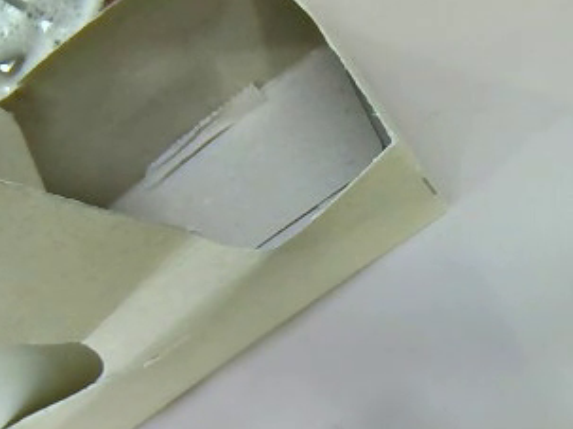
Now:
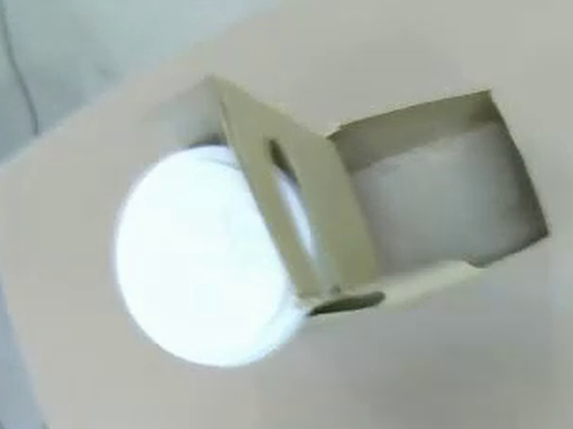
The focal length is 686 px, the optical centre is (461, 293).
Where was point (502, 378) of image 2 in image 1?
out of view
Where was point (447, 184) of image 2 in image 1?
[265, 161]
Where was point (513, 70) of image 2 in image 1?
out of view
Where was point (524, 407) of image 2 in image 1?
out of view
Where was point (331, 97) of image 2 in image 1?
hidden
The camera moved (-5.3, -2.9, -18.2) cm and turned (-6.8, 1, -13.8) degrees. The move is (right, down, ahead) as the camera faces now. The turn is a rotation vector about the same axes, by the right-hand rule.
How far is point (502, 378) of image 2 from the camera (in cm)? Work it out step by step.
Same point in image 1: out of view, so can't triangulate
Estimated depth: about 42.9 cm
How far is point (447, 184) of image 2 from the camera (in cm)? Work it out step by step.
Same point in image 1: (265, 161)
Lens distortion: too large to triangulate
Estimated depth: about 42.8 cm
